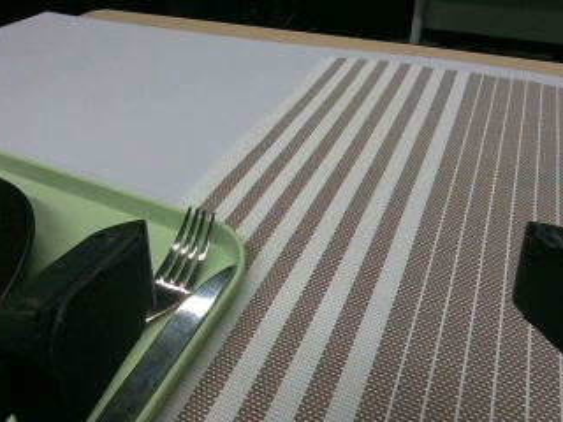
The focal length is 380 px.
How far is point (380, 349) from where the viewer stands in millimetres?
174

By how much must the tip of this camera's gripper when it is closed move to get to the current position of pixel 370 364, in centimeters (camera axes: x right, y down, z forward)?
(2.6, 6.3, 5.7)

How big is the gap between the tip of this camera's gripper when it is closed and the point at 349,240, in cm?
11.5

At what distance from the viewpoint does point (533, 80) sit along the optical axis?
0.345 meters

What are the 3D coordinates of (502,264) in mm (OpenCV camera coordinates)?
(120, 29, 202)

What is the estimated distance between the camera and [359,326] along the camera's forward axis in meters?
0.184

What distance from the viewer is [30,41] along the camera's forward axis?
0.524 meters

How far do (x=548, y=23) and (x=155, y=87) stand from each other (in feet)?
4.907

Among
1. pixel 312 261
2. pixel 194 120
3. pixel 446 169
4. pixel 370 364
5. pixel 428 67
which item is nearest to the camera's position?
pixel 370 364

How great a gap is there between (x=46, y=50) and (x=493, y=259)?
556 mm

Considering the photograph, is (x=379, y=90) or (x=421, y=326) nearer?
(x=421, y=326)

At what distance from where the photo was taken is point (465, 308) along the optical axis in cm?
18.5

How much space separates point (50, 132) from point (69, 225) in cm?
14.1

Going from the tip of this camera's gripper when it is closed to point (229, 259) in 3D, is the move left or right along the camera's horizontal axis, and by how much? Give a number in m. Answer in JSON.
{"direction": "left", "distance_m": 0.042}

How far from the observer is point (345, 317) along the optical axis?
0.187 m

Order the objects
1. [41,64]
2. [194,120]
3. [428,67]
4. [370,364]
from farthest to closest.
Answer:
1. [41,64]
2. [428,67]
3. [194,120]
4. [370,364]

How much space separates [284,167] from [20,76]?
1.172ft

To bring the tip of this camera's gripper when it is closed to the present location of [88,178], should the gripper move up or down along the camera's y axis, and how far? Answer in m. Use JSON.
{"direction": "up", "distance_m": 0.028}

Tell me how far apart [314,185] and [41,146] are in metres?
0.236

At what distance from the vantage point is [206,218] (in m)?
0.244

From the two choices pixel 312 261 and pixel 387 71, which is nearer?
pixel 312 261

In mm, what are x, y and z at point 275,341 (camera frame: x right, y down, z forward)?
(-3, 62, 181)

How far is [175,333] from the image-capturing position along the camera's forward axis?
18.3cm

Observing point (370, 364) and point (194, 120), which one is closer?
point (370, 364)

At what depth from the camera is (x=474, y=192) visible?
0.244 meters

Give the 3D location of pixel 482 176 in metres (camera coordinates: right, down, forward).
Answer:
(0.138, -0.023, 0.254)

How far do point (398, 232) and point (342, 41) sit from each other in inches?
12.34
